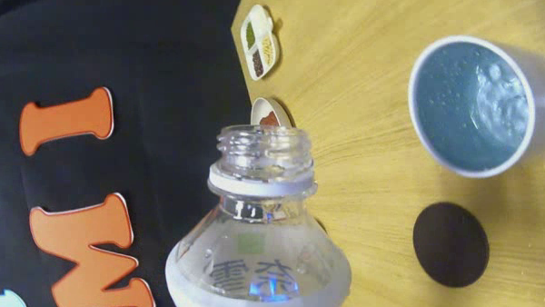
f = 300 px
### Compute the depth of the spot at (193,264) in camera coordinates.
8.4 centimeters

### Estimate, in the real 3D scene, the distance from the coaster located at (450,244) to the bottle located at (258,282).
28.3 centimeters

### I need to know if the bottle located at (258,282) is closer than 15 centimeters to the camera.
yes

### How big is the depth gap between the spot at (87,252) and the coaster located at (450,244)?
34.9 centimeters

### How far back from the lens is the spot at (177,288)?
8.1 centimeters

### Does the camera see the spot at (279,304) from a shorter distance than the spot at (33,27)?
yes

